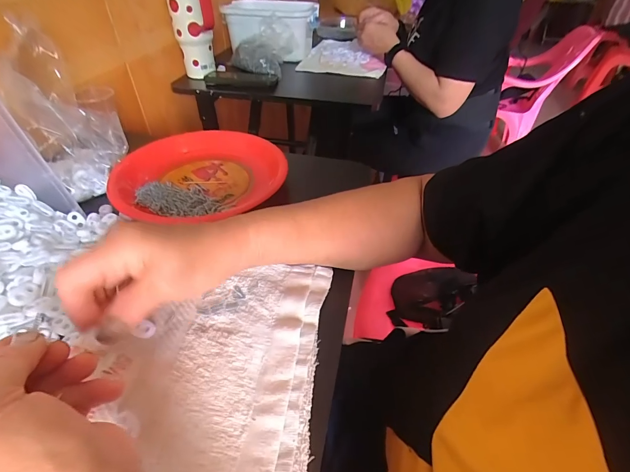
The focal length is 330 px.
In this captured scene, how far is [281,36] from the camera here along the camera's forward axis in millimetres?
866

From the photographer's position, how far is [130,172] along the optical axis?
0.41 m

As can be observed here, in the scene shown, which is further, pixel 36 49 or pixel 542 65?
pixel 542 65

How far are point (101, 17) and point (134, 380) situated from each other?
0.60m

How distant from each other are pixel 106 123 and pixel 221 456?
1.454ft

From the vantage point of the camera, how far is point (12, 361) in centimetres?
16.8

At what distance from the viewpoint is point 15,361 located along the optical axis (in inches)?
6.64

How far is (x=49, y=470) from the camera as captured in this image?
0.446 feet

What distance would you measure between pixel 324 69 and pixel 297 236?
2.421 ft

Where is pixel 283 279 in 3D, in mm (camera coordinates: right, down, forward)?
(-32, 44, 329)

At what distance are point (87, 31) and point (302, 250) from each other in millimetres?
585

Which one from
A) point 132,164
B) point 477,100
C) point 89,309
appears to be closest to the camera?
point 89,309

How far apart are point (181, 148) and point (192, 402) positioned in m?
0.38

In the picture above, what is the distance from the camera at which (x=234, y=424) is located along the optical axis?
9.05 inches

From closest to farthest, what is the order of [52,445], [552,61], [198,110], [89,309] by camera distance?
[52,445] < [89,309] < [198,110] < [552,61]

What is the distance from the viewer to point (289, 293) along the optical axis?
1.020 feet

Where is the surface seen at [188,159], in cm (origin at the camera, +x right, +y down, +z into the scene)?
(-19.3, -11.7, 50.2)

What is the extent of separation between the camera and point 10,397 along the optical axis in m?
0.15

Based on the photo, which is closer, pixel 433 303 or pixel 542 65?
pixel 433 303

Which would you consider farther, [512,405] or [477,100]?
[477,100]

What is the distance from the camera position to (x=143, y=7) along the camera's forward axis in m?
0.67

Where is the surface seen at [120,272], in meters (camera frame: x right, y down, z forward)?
(-0.129, 0.024, 0.219)

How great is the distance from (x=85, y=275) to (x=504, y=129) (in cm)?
241.4
